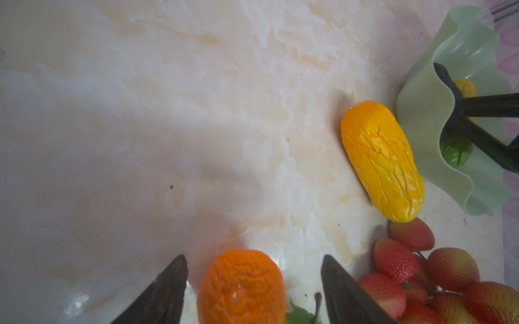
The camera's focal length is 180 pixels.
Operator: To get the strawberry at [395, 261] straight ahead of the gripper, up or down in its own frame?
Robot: down
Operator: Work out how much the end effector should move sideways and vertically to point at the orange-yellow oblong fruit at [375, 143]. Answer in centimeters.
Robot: right by 10.8 cm, up by 3.0 cm
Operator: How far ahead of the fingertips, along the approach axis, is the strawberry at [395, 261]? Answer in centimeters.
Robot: 5.9 cm
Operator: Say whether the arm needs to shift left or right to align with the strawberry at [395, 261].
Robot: right
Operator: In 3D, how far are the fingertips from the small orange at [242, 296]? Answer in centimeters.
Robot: 1.6 cm
